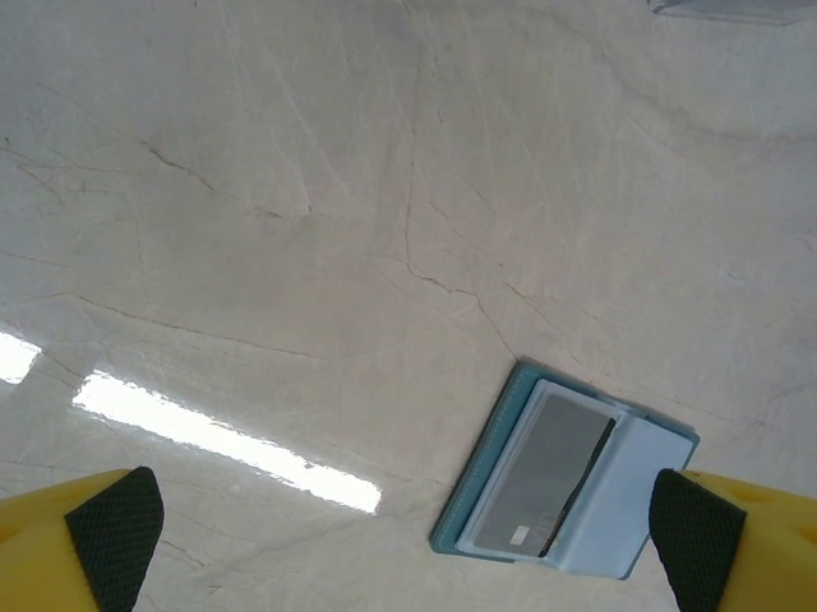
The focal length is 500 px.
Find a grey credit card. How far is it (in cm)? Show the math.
Pixel: (538, 490)
Edge pixels: (503, 551), (582, 404)
Apparent size = √((582 - 503)² + (551 - 404)²) = 167 px
True size ≈ 8.7 cm
Depth = focal length · true size / apparent size = 500 · 8.7 / 167 = 26.0 cm
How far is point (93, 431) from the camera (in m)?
0.175
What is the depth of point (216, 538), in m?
0.204
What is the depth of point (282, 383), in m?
0.198
